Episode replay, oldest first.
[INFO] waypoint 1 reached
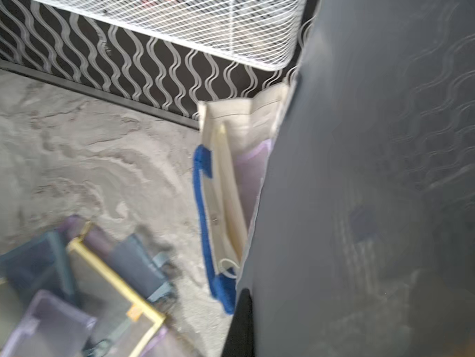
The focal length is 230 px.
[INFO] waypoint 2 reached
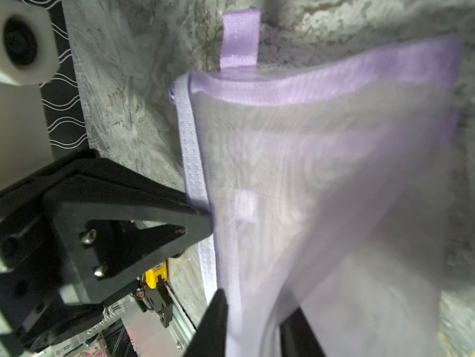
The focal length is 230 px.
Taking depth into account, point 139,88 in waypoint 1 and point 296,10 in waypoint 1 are 47.6 cm apart.
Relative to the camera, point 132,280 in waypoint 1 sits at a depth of 45.1 cm.
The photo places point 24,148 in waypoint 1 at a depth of 55.0 cm.
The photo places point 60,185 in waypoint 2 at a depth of 12.2 cm.
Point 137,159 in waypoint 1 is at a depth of 54.8 cm.
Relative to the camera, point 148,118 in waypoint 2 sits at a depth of 23.9 cm.
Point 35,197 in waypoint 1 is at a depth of 50.7 cm.
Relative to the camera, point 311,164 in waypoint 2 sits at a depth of 10.1 cm.
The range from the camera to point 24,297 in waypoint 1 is 43.6 cm.
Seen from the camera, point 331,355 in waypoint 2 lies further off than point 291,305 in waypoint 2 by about 4.4 cm.
